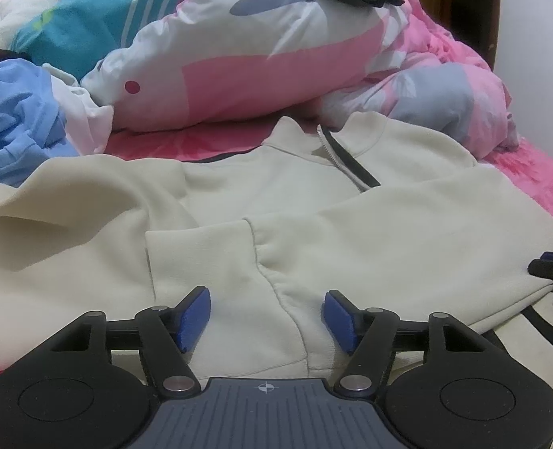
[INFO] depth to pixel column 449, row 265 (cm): 19.1
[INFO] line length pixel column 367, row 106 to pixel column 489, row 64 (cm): 200.7
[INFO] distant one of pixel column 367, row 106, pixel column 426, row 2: pixel column 426, row 2
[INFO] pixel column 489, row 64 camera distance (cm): 148.4
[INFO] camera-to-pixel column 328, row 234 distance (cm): 21.8
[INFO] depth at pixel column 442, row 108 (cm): 36.2
